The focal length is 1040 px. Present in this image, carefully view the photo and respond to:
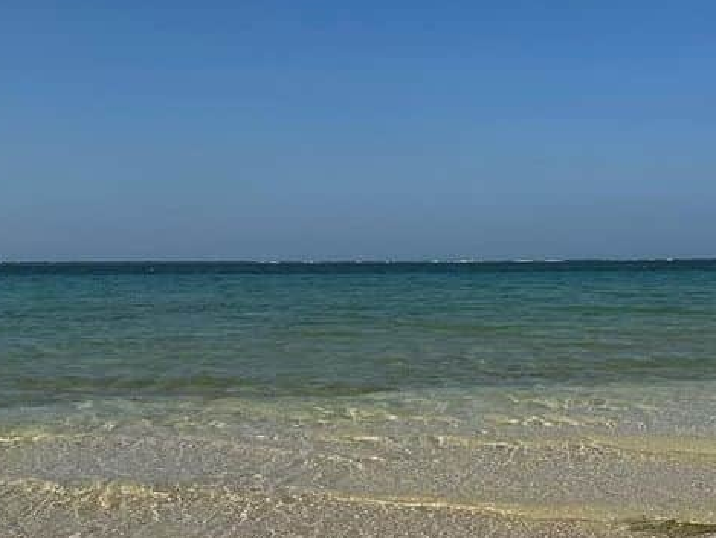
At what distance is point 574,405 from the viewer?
404 inches

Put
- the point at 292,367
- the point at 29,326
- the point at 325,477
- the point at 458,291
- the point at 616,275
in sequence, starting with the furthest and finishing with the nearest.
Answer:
the point at 616,275 > the point at 458,291 > the point at 29,326 > the point at 292,367 > the point at 325,477

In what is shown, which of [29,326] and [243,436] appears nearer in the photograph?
[243,436]

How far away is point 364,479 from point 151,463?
5.58 ft

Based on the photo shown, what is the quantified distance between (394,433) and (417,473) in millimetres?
1556

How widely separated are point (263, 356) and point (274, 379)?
272 centimetres

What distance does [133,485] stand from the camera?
7258 millimetres

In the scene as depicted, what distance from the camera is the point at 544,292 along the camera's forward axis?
38396 mm

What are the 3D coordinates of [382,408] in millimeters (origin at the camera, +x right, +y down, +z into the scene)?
(249, 1395, 10318)

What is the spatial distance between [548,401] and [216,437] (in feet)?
11.6

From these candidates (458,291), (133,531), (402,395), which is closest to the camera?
(133,531)

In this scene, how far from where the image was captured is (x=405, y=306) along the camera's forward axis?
2886 centimetres

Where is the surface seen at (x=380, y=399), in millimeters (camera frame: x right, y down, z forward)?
(249, 1384, 10954)

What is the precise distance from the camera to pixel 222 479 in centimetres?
739

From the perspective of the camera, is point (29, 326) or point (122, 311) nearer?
point (29, 326)

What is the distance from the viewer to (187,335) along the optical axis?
19.3 metres

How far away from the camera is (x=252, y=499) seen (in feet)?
22.3

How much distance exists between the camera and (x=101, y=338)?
61.6 ft

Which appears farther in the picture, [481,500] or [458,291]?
[458,291]

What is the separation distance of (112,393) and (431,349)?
575 centimetres

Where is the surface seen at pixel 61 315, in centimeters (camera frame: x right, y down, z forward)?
(-686, 117, 2579)

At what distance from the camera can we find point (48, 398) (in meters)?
11.5

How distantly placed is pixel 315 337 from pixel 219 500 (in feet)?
38.9
